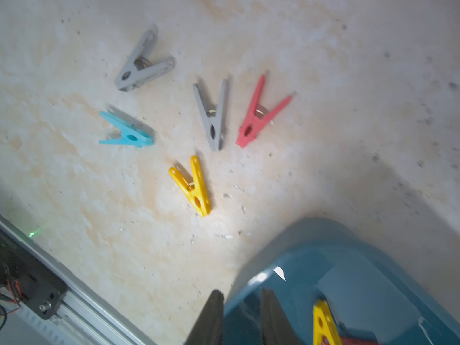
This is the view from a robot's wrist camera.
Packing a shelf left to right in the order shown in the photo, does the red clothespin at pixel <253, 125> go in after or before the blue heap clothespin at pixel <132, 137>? after
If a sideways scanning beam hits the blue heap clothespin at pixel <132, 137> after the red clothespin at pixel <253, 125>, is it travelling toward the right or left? left
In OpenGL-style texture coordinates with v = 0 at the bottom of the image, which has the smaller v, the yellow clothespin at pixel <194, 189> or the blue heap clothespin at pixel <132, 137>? the yellow clothespin
